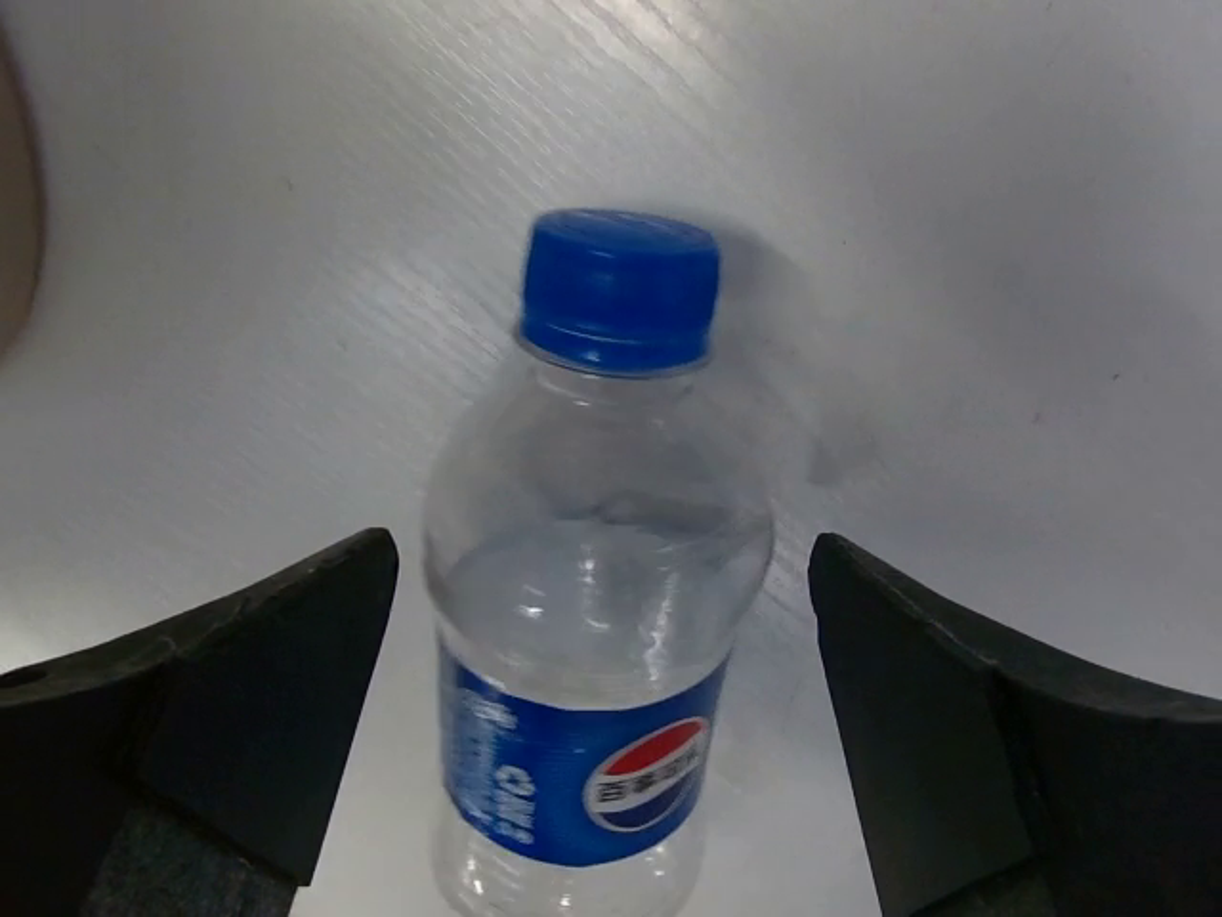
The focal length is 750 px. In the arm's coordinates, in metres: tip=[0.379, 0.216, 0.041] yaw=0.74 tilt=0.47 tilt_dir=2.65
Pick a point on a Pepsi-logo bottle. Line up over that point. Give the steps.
Pepsi-logo bottle: pixel (594, 633)
Where the gripper would land: (598, 549)
Offset right in the picture ≈ 0.003 m
Offset up in the picture ≈ -0.004 m
Picture right, in the arm's axes = (cos(yaw), sin(yaw)) = (cos(0.74), sin(0.74)) = (0.738, 0.674)
Picture up, in the arm's axes = (-sin(yaw), cos(yaw)) = (-0.674, 0.738)
Move = offset right · picture right + offset up · picture up = 0.003 · (0.738, 0.674) + (-0.004) · (-0.674, 0.738) = (0.005, -0.001) m
Goal = tip + move = (0.379, 0.216) + (0.005, -0.001) = (0.384, 0.215) m
Distance to move = √(0.005² + (-0.001)²) = 0.005 m
Lined up before the move (within 0.02 m)? 0.005 < 0.02, so yes
